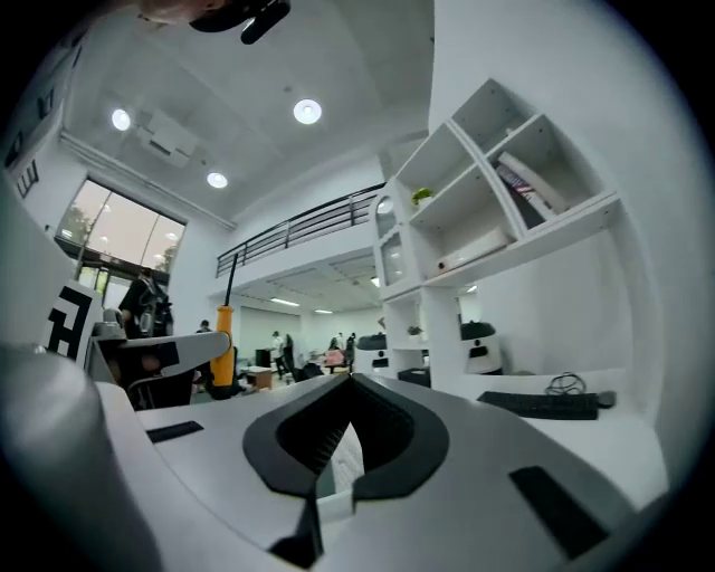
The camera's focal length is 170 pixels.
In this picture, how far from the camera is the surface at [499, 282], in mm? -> About 1116 mm.
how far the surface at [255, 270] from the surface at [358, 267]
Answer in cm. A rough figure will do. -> About 228 cm.
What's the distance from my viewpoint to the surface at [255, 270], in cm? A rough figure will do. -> About 342 cm.
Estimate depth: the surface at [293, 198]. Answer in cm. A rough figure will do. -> About 379 cm.
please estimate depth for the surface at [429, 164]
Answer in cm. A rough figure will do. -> About 72 cm.
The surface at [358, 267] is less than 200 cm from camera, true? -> No.
